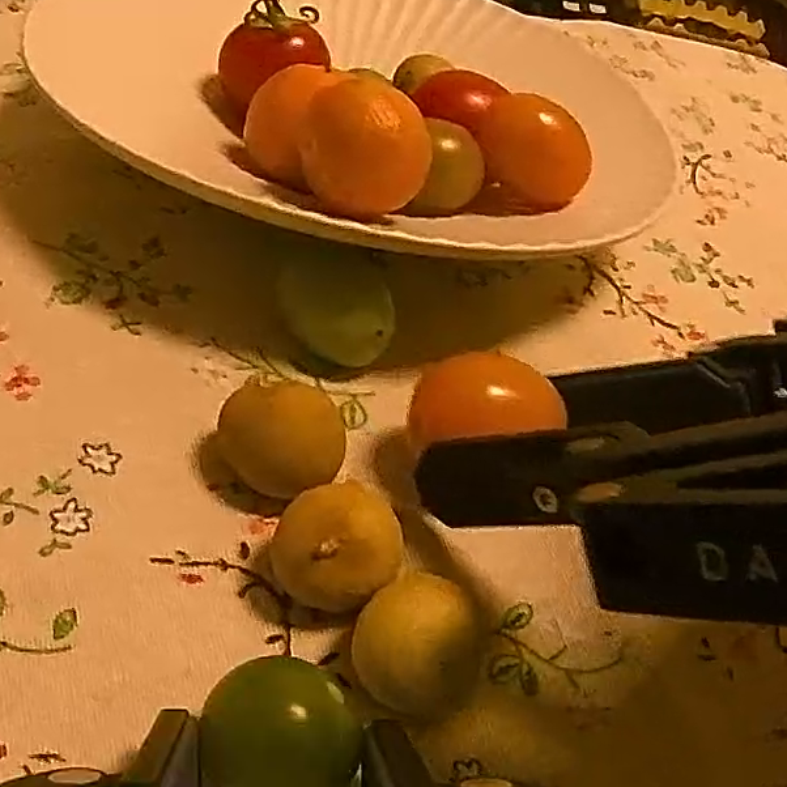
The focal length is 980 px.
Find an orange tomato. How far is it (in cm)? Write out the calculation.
Location: (485, 399)
Edge pixels: (408, 412), (550, 383)
Size in pixels = √((550 - 408)² + (412 - 383)²) = 145 px
True size ≈ 3.3 cm
Depth = focal length × true size / size in pixels = 980 × 3.3 / 145 = 22.3 cm
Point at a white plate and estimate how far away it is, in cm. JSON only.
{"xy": [100, 52], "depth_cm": 28.0}
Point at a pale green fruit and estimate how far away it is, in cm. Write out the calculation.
Location: (337, 307)
Edge pixels: (279, 309), (395, 309)
Size in pixels = 395 - 279 = 116 px
True size ≈ 2.9 cm
Depth = focal length × true size / size in pixels = 980 × 2.9 / 116 = 24.5 cm
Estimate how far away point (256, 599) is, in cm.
19.8
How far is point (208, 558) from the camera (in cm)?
20.3
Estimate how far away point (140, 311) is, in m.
0.249
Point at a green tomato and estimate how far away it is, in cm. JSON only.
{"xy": [283, 732], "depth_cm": 15.0}
